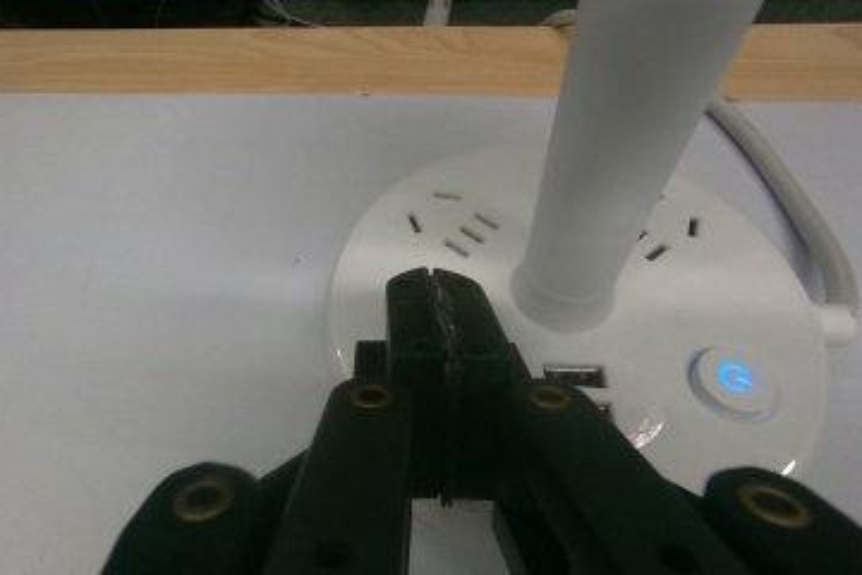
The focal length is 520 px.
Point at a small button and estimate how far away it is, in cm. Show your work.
Location: (731, 379)
Opposite edges: (690, 383), (776, 383)
Size in pixels = 776 - 690 = 86 px
Actual size ≈ 1.8 cm
Depth = focal length · actual size / size in pixels = 520 · 1.8 / 86 = 10.9 cm
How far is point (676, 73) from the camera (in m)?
0.072
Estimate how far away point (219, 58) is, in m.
0.295
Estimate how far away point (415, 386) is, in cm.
7.8
